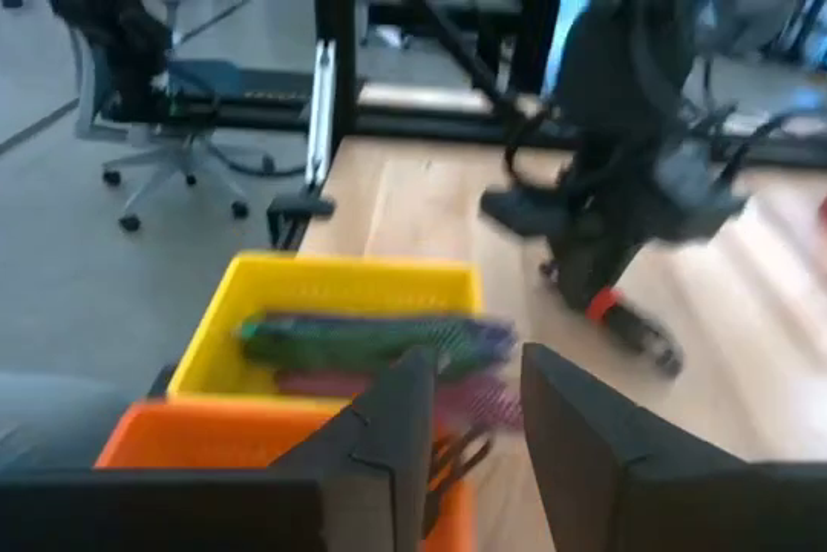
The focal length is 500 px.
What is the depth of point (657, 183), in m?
0.296
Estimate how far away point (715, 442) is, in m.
0.310
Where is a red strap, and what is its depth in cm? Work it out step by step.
Pixel: (607, 298)
Opposite edges: (589, 318), (615, 288)
Size in pixels = √((615 − 589)² + (318 − 288)²) = 40 px
True size ≈ 2.9 cm
Depth = focal length × true size ÷ size in pixels = 500 × 2.9 ÷ 40 = 36.2 cm
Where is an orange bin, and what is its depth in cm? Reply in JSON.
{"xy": [184, 434], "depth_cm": 22.7}
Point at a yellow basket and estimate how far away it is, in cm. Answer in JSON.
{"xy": [273, 282], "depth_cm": 30.9}
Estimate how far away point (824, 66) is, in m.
4.008
